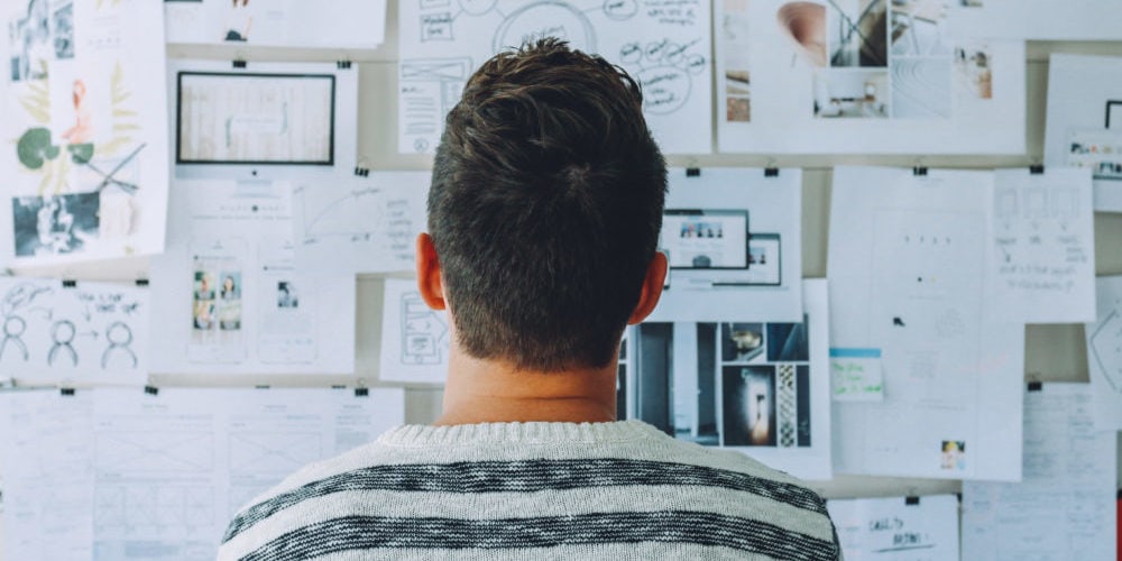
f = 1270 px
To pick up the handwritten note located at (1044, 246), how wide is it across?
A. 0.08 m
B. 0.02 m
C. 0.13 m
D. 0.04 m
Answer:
C. 0.13 m
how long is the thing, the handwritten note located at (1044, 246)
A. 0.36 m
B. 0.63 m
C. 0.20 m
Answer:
C. 0.20 m
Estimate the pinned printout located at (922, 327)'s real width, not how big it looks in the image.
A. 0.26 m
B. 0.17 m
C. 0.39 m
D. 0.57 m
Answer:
A. 0.26 m
